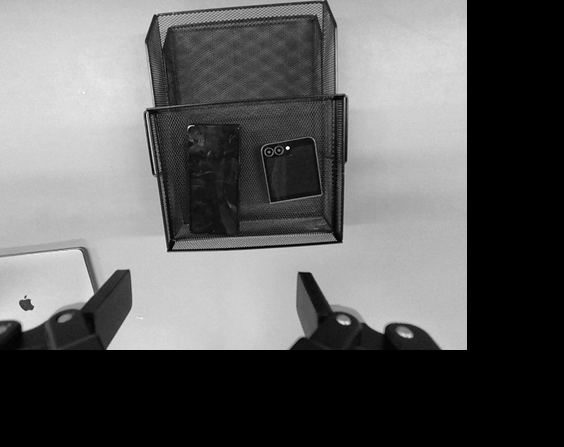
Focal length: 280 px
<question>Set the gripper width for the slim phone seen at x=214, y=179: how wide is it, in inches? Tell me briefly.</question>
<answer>Looks like 2.6 in.</answer>
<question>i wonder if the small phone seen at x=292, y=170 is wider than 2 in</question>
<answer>Yes</answer>
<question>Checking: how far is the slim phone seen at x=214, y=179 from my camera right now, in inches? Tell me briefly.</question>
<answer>The depth is 15.2 in.</answer>
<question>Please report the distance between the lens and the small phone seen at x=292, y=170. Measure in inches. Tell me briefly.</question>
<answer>Roughly 14.8 in.</answer>
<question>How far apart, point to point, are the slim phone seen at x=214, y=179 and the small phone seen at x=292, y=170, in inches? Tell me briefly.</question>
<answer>Around 4.2 in, point to point.</answer>
